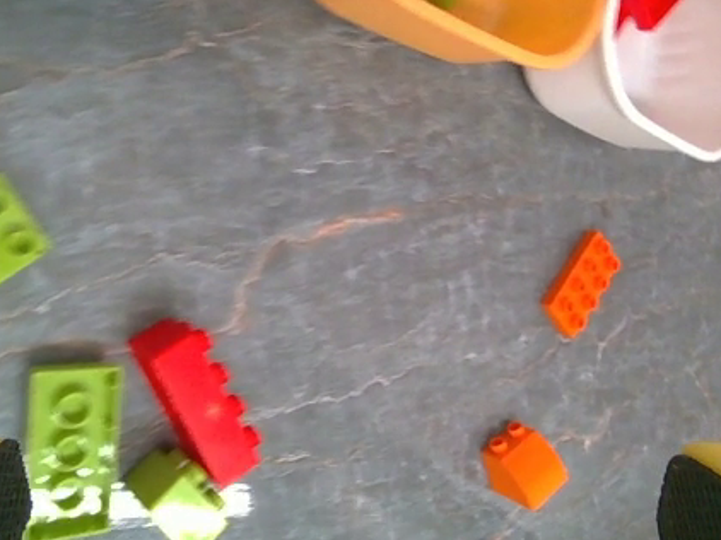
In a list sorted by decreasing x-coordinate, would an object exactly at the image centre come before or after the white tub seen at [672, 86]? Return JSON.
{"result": "after"}
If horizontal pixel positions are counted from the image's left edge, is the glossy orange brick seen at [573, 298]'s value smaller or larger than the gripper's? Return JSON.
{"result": "larger"}
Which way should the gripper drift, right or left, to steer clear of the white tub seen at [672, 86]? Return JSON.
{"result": "left"}
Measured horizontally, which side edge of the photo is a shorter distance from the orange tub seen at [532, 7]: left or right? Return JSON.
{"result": "right"}
